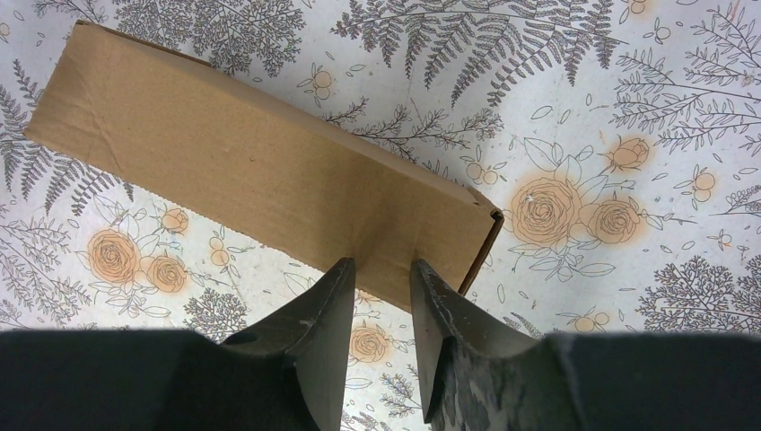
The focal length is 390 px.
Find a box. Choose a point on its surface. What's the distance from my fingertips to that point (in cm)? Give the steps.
Where the fingertips would meet: at (382, 267), depth: about 14.9 cm
Box: at (261, 171), depth: about 15.0 cm
Ahead = object depth - fingertip depth = 15.0 - 14.9 = 0.1 cm
Right of the fingertips: about -4.7 cm
Down from the fingertips: about -3.7 cm
Total distance = sqrt(ahead^2 + right^2 + down^2) = sqrt(0.1^2 + (-4.7)^2 + (-3.7)^2) = 6.0 cm
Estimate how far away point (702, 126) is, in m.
0.213
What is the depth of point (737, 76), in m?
0.206
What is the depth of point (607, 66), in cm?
21.3
